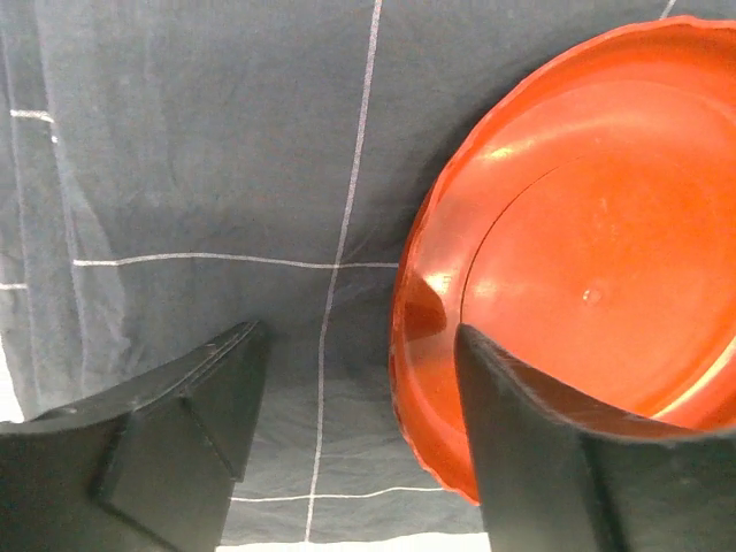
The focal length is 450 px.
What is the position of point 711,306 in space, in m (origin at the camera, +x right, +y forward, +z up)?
(0.136, 0.179, -0.010)

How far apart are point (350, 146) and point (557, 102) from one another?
6.4 cm

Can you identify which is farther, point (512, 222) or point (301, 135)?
point (512, 222)

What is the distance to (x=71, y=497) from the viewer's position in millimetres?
61

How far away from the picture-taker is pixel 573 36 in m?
0.126

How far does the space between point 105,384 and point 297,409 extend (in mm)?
61

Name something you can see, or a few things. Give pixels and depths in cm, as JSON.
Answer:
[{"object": "dark grid-lined cloth mat", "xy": [208, 138], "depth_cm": 11.7}]

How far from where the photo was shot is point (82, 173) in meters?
0.113

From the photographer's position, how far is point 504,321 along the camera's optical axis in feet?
0.540

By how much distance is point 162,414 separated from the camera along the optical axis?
8.3 cm

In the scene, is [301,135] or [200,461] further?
[301,135]

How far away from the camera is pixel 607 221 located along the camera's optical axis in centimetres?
15.7

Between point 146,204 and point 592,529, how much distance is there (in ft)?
0.399

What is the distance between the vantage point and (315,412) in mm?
161

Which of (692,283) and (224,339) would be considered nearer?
(224,339)

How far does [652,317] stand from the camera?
17.8 cm

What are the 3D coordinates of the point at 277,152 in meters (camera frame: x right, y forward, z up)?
(-0.026, 0.123, 0.035)
